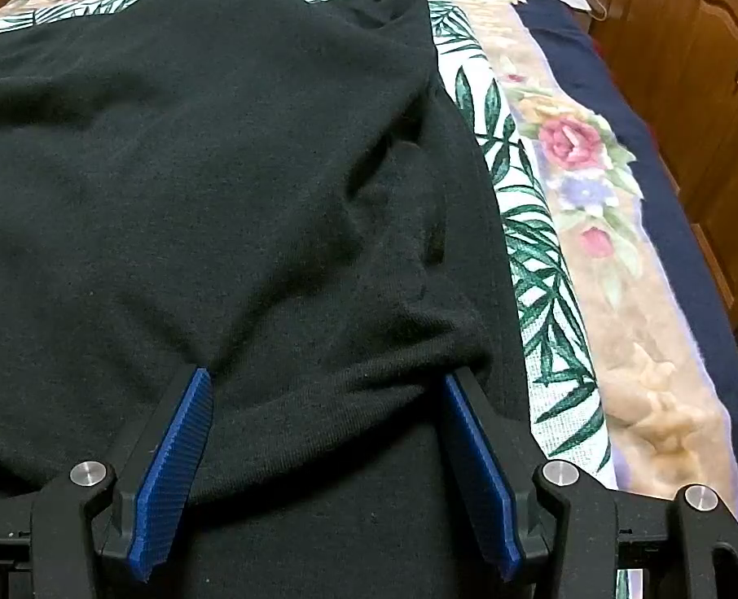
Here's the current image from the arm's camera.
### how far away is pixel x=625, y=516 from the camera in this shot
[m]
Looks like 0.074 m.

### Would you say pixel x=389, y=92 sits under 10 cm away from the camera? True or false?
False

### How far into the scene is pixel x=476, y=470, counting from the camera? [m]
That's 0.090 m.

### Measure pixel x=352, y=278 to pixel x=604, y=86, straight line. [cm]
I get 89.0 cm.

